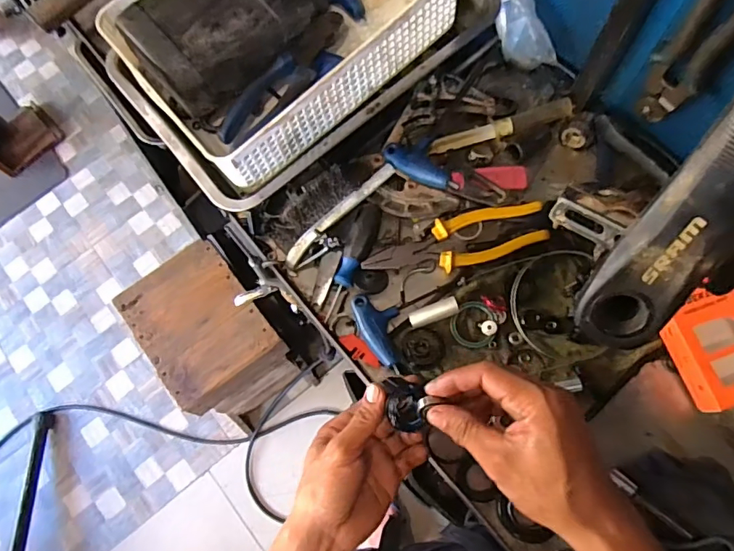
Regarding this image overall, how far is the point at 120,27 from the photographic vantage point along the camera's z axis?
1.785 ft

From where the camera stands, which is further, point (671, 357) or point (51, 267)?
point (51, 267)

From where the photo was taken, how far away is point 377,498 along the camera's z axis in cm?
40.1

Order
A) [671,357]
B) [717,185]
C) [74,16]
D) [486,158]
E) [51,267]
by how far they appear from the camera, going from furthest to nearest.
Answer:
1. [51,267]
2. [74,16]
3. [486,158]
4. [671,357]
5. [717,185]

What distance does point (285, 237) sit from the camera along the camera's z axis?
59.7 cm

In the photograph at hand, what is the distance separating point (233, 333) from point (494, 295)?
0.64 metres

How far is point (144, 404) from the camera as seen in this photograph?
4.571 feet

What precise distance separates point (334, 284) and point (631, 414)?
355 mm

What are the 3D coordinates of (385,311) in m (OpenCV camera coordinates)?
(0.020, 0.043, 0.555)

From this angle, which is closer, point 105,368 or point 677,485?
point 677,485

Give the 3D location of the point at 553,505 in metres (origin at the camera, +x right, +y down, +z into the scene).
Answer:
(0.117, 0.146, 0.303)

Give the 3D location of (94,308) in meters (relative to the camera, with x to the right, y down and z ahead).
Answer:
(-0.820, 0.107, 1.476)

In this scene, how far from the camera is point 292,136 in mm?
524

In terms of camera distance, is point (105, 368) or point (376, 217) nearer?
point (376, 217)

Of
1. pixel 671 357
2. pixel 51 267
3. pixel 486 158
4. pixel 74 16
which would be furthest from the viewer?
pixel 51 267

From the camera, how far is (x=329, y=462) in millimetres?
382

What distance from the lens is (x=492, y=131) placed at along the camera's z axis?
0.61 metres

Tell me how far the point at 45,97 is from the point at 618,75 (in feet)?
6.03

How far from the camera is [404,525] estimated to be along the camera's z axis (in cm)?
122.9

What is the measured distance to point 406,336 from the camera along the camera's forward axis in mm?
551

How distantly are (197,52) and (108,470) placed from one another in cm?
123.4

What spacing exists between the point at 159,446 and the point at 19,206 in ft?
3.06

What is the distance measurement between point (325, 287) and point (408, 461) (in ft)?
0.79
